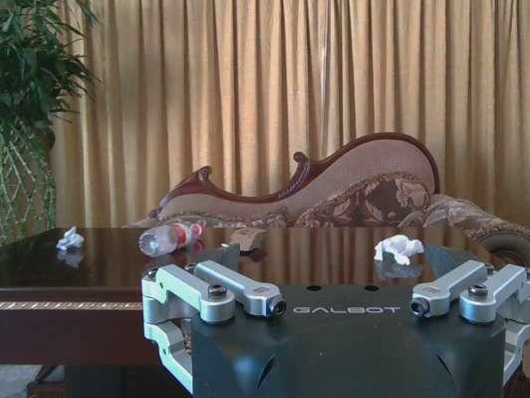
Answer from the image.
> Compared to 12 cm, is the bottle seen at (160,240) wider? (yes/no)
no
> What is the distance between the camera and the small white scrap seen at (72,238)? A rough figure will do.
93 cm
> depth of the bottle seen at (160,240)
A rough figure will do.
84 cm
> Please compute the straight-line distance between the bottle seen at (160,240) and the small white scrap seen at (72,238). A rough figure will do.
27 cm
